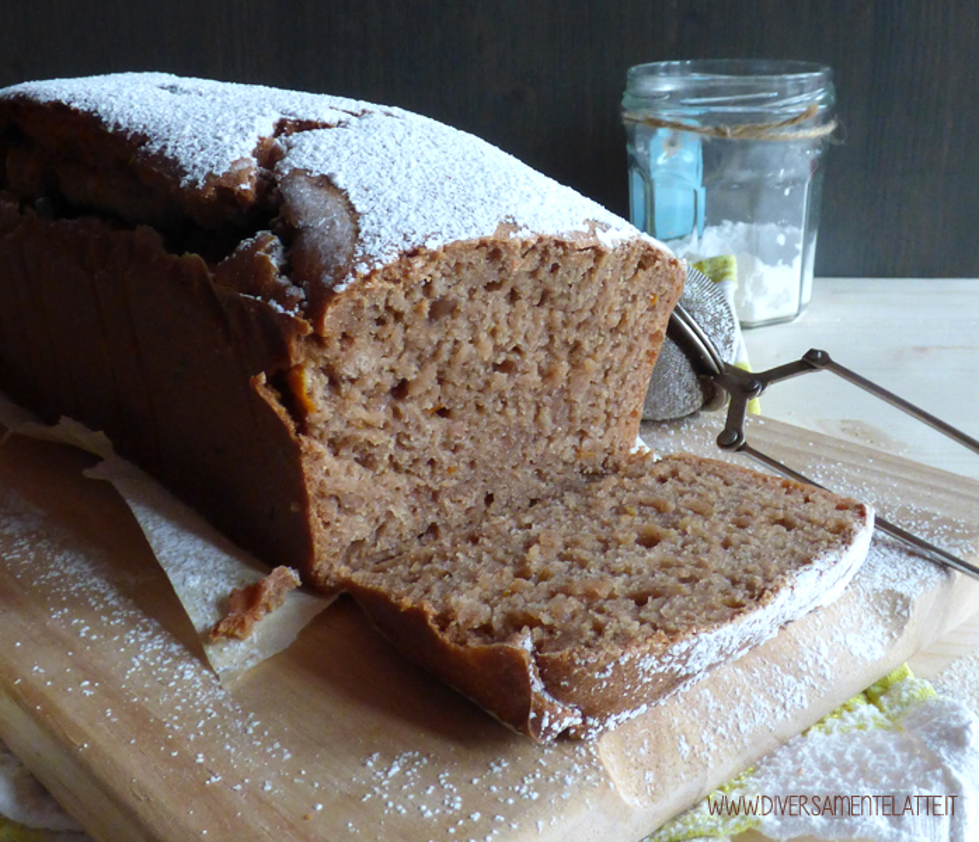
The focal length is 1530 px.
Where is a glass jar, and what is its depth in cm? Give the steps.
Pixel: (732, 169)
Opposite edges: (696, 62), (788, 320)
Size in pixels = √((788 − 696)² + (320 − 62)²) = 274 px
Physical size ≈ 10.3 cm
Depth = focal length × physical size / size in pixels = 1530 × 10.3 / 274 = 57.5 cm
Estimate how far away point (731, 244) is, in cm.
58.1
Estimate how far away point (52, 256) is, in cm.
41.9
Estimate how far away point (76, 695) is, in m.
0.334
